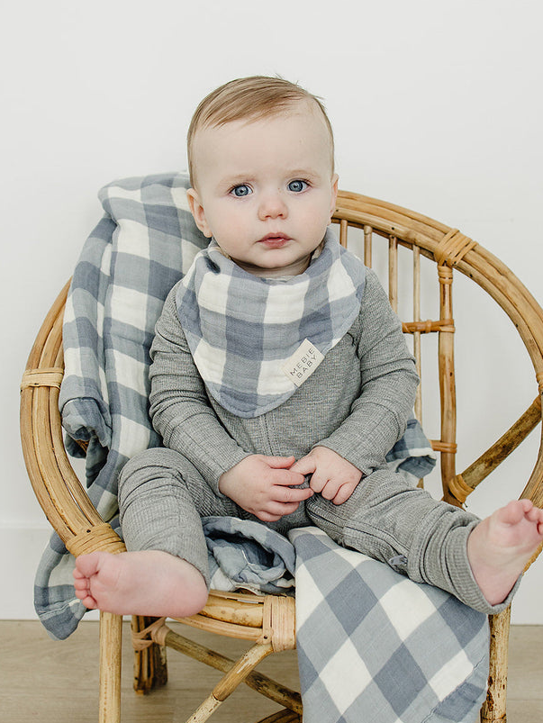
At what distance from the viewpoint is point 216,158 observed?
939 mm

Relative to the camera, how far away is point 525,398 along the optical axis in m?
1.37

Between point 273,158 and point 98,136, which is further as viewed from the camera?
point 98,136

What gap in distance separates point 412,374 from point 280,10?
2.12 feet

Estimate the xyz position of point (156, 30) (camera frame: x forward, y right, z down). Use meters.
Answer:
(1.25, -0.19, -0.53)

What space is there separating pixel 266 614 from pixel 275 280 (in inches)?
16.2

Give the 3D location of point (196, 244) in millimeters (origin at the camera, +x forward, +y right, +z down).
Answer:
(1134, -109, -171)

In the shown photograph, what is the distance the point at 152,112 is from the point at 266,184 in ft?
1.42

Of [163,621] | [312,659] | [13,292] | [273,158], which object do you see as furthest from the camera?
[13,292]

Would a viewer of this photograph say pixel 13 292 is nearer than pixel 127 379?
No

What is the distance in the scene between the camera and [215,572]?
842mm

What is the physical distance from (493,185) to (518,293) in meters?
0.31

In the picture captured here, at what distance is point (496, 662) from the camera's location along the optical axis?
32.4 inches

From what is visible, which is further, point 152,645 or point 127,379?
point 152,645

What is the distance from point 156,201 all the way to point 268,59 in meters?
0.33

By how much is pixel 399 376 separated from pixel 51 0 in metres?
0.83

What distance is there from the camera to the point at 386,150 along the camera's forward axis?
1.28m

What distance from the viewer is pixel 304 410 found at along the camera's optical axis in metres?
1.00

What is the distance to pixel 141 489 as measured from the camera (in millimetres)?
864

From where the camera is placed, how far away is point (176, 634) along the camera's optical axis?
112 cm

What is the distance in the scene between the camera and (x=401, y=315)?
4.35 feet

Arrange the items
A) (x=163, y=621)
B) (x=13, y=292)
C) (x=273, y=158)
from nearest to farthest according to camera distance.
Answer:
(x=273, y=158) → (x=163, y=621) → (x=13, y=292)

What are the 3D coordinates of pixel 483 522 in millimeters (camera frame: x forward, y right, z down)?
(736, 201, 153)
